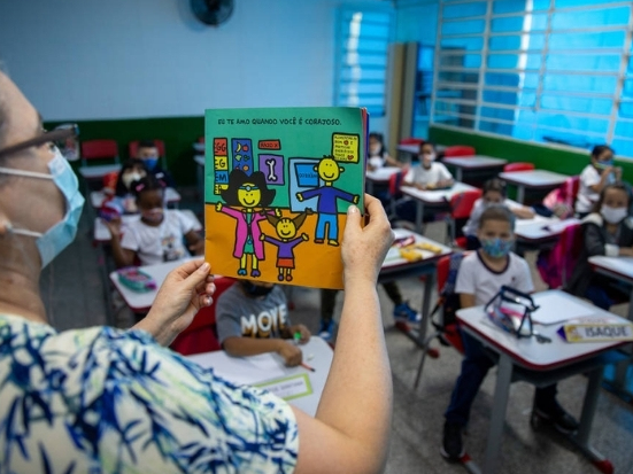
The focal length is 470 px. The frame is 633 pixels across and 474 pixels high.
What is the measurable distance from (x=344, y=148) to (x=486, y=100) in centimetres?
695

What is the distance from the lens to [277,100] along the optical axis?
7.46m

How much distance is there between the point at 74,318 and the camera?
3.64 m

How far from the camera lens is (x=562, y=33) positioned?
5.89 metres

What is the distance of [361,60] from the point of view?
7875 millimetres

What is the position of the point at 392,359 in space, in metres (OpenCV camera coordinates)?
(0.51, 0.83, 3.16)

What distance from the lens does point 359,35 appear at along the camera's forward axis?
25.4 ft

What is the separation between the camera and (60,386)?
0.49 m

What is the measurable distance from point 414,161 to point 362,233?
23.5 feet

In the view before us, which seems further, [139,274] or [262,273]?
[139,274]

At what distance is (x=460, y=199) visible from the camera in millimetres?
4324

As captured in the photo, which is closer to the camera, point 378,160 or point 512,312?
point 512,312

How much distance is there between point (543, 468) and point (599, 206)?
200 cm

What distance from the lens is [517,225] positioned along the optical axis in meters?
3.81

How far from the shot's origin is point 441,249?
125 inches

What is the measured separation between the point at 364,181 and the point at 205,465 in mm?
572

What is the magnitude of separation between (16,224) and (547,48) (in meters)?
6.75

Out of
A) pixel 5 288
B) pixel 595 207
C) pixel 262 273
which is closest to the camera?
pixel 5 288

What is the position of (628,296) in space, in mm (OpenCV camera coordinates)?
(2054, 392, 3082)

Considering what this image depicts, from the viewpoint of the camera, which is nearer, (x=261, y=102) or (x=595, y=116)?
(x=595, y=116)

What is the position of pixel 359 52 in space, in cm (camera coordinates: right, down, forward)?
(71, -308, 779)

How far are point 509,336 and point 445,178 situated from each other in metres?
3.58

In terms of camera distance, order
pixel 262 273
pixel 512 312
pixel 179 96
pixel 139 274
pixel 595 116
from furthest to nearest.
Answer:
1. pixel 179 96
2. pixel 595 116
3. pixel 139 274
4. pixel 512 312
5. pixel 262 273
